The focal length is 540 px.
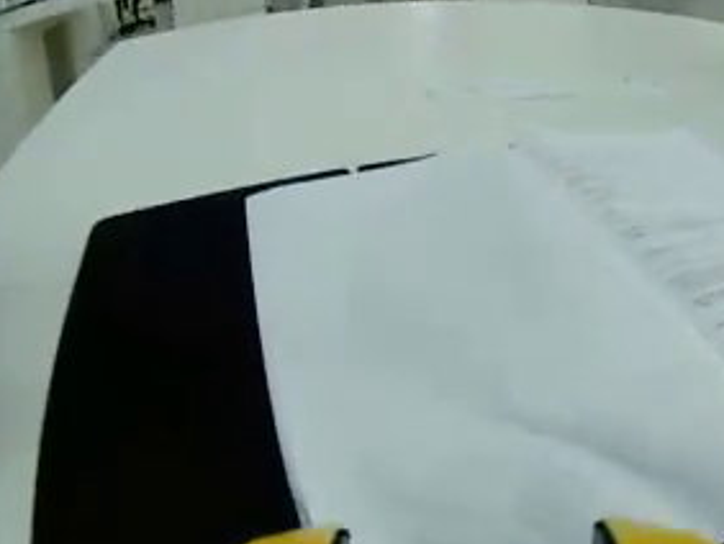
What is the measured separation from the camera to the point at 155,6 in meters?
4.496

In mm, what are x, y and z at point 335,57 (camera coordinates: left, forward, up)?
(41, 633, 263)

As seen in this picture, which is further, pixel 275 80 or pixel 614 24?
pixel 614 24

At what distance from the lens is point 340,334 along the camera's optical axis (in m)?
0.243

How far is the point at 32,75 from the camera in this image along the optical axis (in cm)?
212.3

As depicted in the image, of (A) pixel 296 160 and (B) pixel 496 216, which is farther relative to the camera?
(A) pixel 296 160

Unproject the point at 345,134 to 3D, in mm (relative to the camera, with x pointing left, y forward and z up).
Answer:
(16, 428, 110)

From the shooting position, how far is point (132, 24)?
449.7 centimetres

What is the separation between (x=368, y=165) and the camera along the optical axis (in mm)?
380

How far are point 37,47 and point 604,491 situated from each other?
282.1 centimetres

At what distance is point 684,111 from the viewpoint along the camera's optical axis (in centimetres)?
47.2

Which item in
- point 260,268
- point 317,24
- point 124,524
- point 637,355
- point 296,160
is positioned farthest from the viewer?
point 317,24

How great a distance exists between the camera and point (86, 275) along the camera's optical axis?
0.983ft

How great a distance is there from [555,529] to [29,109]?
2747 millimetres

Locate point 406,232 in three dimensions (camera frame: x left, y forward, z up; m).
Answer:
(-0.025, 0.303, 0.022)

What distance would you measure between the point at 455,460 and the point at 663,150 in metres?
0.324

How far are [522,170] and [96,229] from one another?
29.4 cm

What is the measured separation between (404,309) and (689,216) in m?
0.193

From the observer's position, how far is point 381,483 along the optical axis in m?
0.181

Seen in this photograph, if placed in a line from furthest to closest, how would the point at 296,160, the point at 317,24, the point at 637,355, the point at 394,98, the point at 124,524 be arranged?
the point at 317,24 → the point at 394,98 → the point at 296,160 → the point at 637,355 → the point at 124,524

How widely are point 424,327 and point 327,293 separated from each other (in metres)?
0.054

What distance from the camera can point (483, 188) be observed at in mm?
331

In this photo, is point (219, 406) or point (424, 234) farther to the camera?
point (424, 234)
